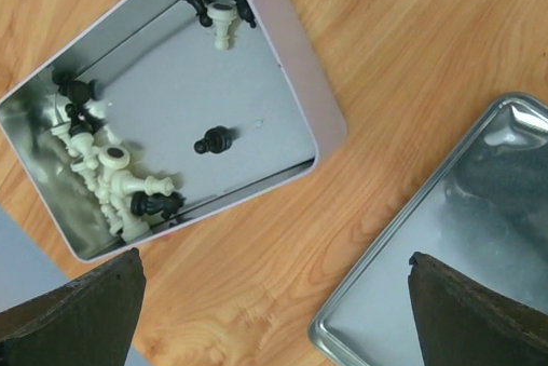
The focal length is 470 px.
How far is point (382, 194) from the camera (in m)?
0.261
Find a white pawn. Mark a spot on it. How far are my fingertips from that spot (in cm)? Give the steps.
Where the fingertips would meet: pixel (275, 262), depth ≈ 14.9 cm
White pawn: pixel (222, 13), depth ≈ 24.4 cm
Forward = object depth - fingertip depth = 24.4 - 14.9 = 9.5 cm
Right of the fingertips ≈ -2.9 cm
Down from the fingertips ≈ -11.9 cm
Straight-line distance = √(forward² + right² + down²) = √(9.5² + (-2.9)² + (-11.9)²) = 15.5 cm
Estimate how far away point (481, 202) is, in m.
0.240
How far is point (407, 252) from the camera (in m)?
0.266
